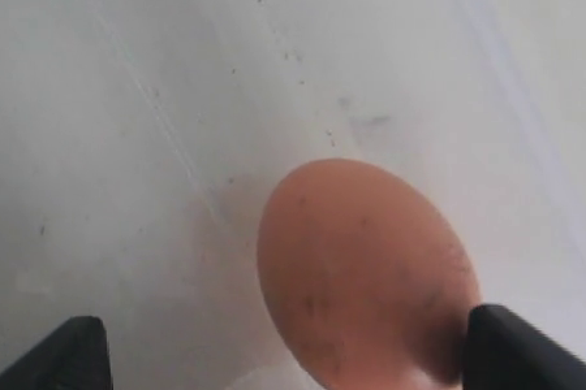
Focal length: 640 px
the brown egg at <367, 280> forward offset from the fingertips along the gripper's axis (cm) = 0.6
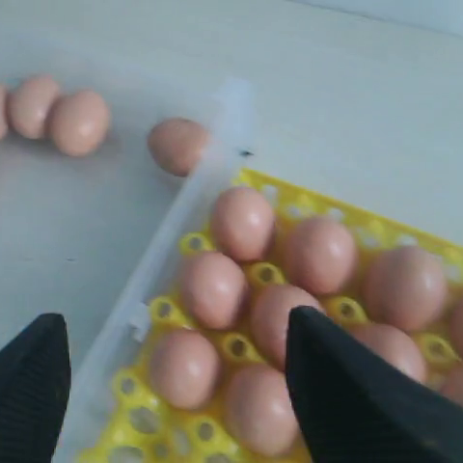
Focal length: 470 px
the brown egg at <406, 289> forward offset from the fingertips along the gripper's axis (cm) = 12.0
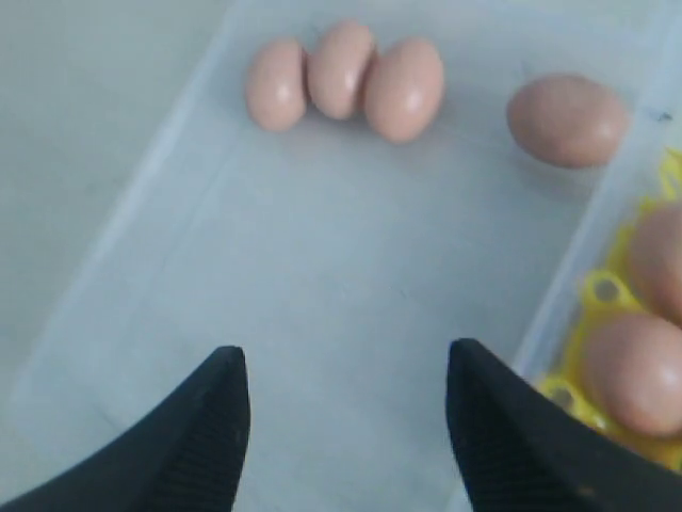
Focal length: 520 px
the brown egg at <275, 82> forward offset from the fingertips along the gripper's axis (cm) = 23.1
